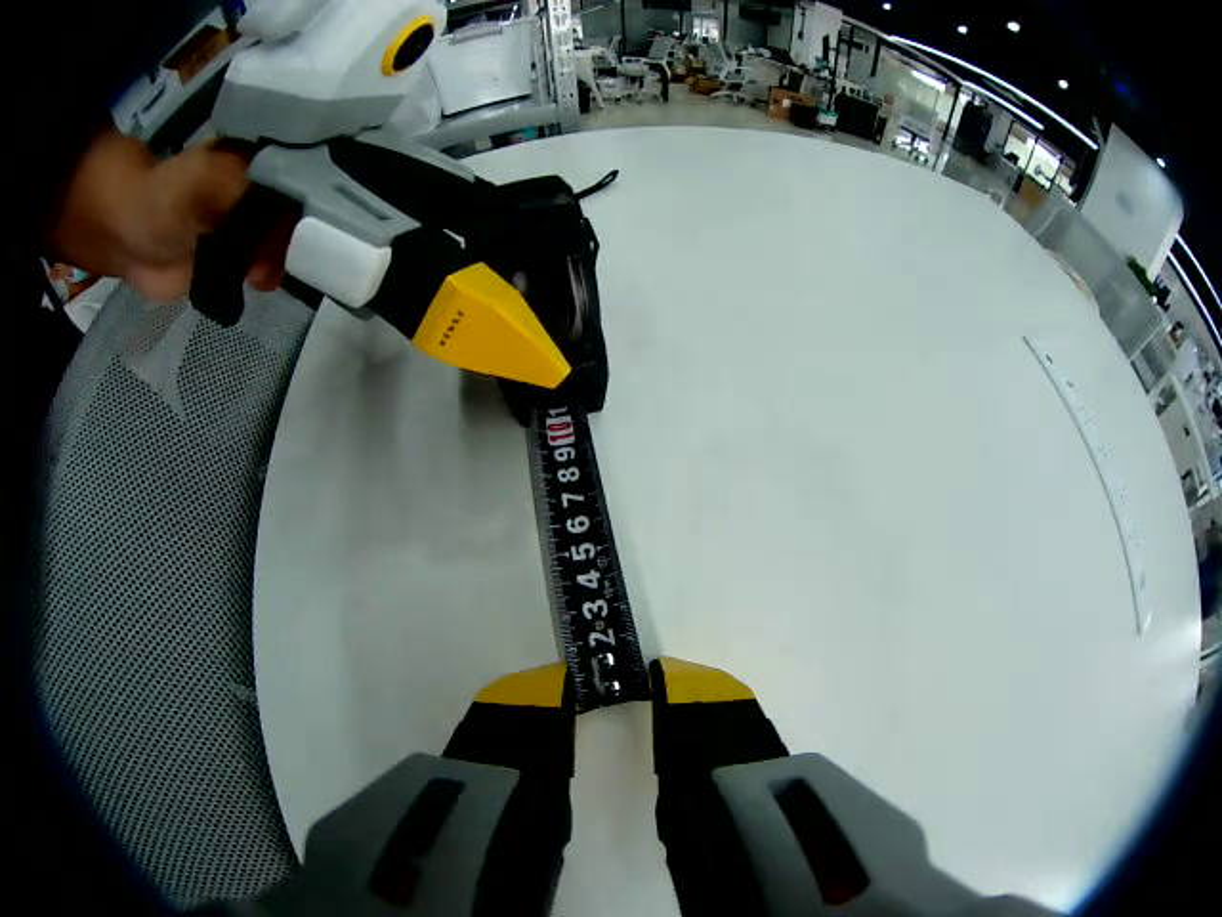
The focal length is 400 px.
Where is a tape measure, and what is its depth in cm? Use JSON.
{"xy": [596, 625], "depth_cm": 11.7}
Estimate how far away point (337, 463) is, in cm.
16.8
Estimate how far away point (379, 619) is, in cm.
13.4
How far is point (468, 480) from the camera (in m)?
0.16
